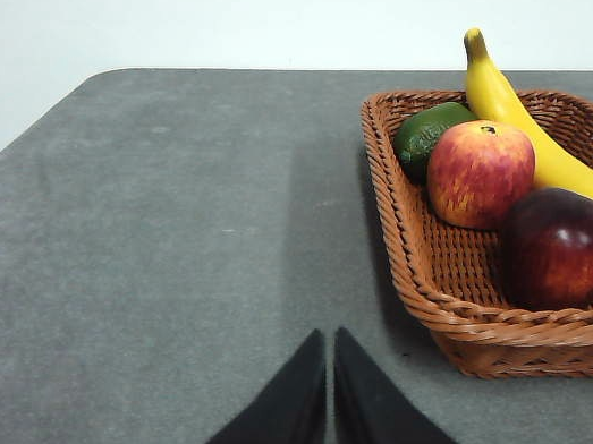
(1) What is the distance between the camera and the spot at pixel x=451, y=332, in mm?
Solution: Estimated at 210 mm.
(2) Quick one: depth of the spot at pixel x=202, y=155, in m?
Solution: I'd say 0.481 m.
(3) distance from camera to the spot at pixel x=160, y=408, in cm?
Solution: 24.8 cm or so.
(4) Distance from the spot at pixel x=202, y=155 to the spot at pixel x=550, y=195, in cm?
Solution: roughly 30.9 cm
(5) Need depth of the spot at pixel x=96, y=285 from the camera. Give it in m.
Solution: It's about 0.325 m away.
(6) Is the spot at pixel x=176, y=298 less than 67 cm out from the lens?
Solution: yep
